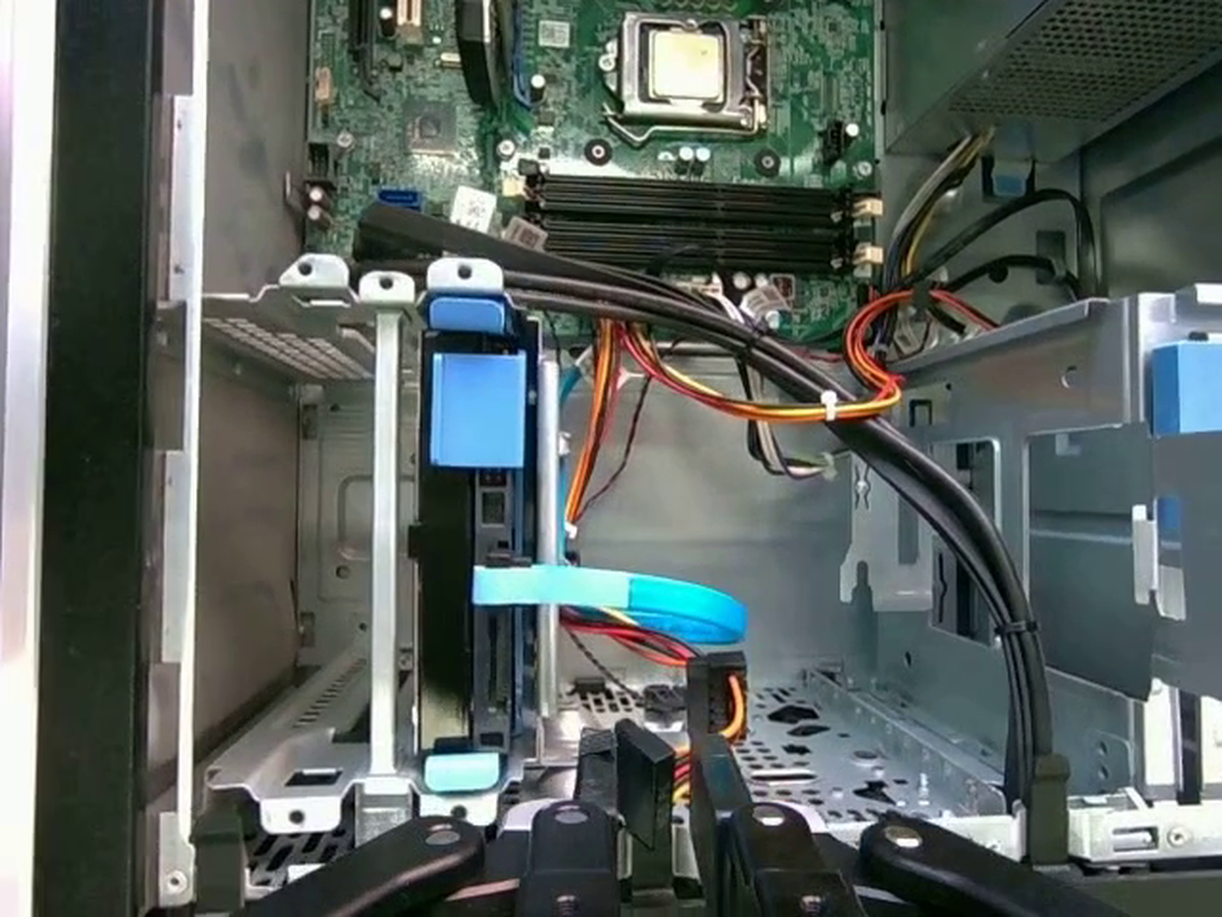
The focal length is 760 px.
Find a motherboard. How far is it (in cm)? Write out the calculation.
Pixel: (684, 142)
Edge pixels: (310, 170), (873, 170)
Span in pixels = 873 - 310 = 563 px
Real span ≈ 24.2 cm
Depth = focal length · real span / span in pixels = 760 · 24.2 / 563 = 32.7 cm
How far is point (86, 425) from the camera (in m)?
0.150
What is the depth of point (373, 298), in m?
0.173
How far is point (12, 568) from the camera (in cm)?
14.8
